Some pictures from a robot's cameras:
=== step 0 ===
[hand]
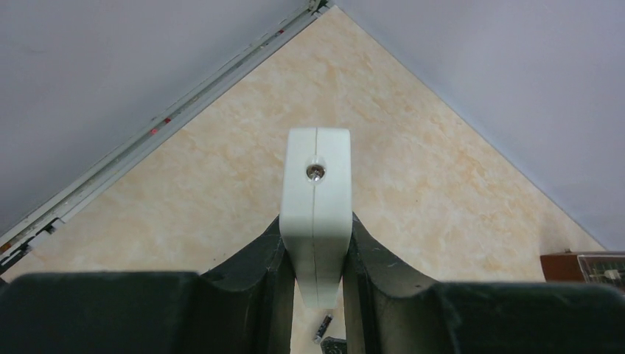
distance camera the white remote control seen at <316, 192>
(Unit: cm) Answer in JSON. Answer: {"answer_cm": 9.2}
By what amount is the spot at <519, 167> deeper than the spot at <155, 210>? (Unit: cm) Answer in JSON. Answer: {"answer_cm": 30.0}
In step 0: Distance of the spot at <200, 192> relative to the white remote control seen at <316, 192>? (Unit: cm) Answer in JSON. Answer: {"answer_cm": 39.3}
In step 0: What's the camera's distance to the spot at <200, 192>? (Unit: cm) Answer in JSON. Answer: {"answer_cm": 44.8}
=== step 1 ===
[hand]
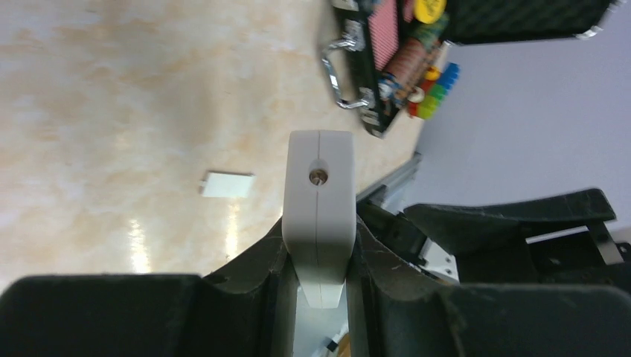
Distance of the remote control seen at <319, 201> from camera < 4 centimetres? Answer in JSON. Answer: {"answer": false}
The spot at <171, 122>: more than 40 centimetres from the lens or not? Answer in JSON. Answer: {"answer": false}
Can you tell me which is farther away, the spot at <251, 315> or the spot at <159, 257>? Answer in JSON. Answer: {"answer": "spot at <159, 257>"}
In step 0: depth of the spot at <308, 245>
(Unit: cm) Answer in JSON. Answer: {"answer_cm": 9.8}
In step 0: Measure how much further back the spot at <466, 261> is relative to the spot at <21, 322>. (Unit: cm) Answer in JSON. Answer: {"answer_cm": 54.5}
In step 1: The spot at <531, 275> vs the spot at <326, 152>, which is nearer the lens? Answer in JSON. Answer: {"answer": "spot at <326, 152>"}
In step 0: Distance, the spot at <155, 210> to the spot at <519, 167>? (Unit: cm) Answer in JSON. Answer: {"answer_cm": 74.2}
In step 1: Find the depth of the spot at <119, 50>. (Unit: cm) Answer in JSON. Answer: {"answer_cm": 18.9}
